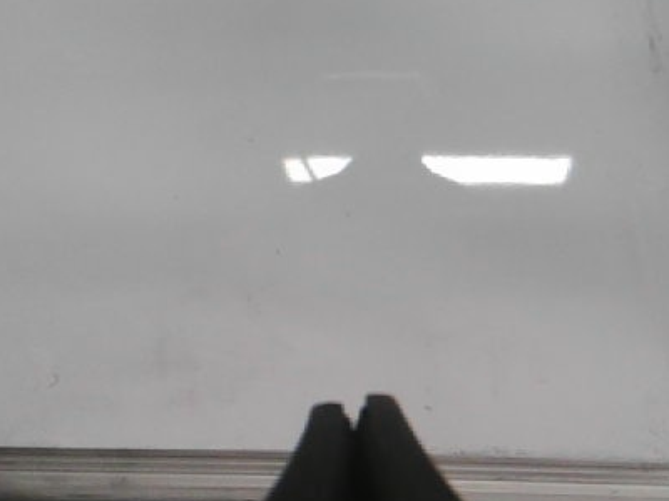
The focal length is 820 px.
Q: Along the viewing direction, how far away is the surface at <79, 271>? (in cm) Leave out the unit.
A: 27.8
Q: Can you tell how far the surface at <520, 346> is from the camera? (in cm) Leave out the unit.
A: 27.4
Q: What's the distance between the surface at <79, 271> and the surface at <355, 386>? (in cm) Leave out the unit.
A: 10.1
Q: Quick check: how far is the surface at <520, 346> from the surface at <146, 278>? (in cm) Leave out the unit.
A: 12.8
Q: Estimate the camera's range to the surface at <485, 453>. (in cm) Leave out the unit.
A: 28.1
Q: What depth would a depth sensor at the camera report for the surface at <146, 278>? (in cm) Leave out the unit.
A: 27.7
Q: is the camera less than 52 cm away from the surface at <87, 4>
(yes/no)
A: yes
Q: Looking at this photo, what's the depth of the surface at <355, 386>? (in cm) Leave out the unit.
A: 28.0
